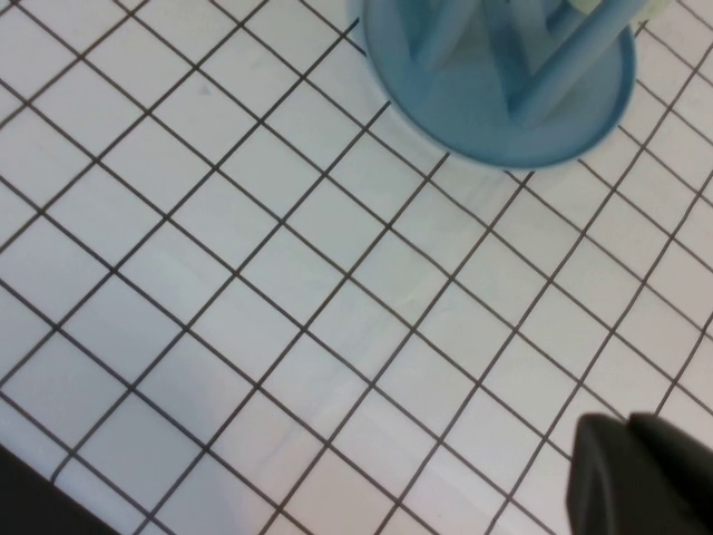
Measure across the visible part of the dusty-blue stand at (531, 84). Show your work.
Real size ≈ 17.1 cm
Edge pixels: (382, 84), (633, 84)
Apparent size = 633 − 382 = 251 px
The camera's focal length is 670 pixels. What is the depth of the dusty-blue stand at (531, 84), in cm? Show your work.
Depth = focal length × real size / apparent size = 670 × 17.1 / 251 = 45.6 cm
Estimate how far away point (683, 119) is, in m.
0.464
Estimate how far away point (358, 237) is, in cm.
39.2
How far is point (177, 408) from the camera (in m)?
0.348
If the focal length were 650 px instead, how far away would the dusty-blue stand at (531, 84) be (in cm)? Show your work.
Depth = focal length × real size / apparent size = 650 × 17.1 / 251 = 44.3 cm
